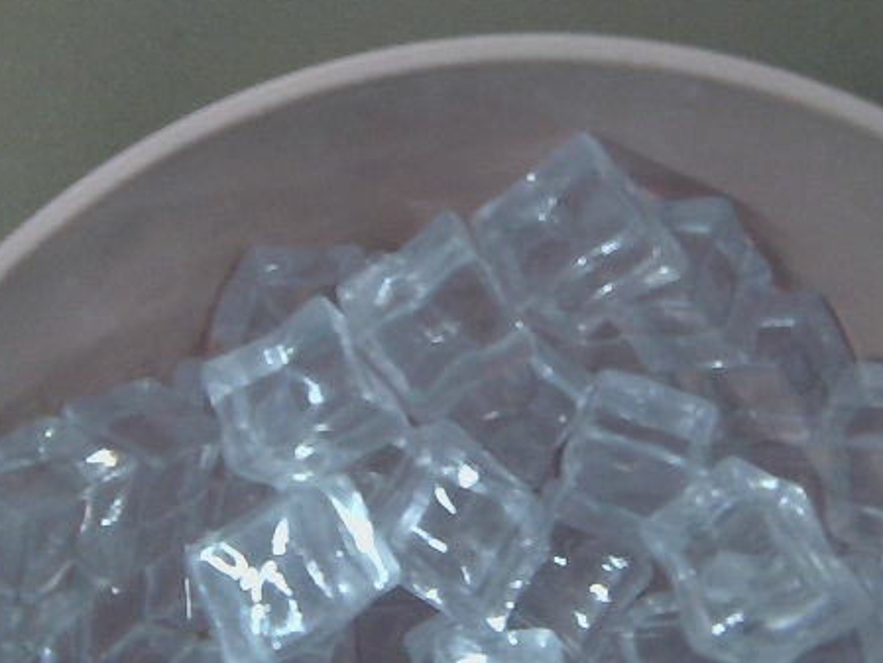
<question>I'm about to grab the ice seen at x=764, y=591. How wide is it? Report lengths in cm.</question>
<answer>2.7cm</answer>
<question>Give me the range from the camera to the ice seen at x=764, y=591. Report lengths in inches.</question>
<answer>5.9in</answer>
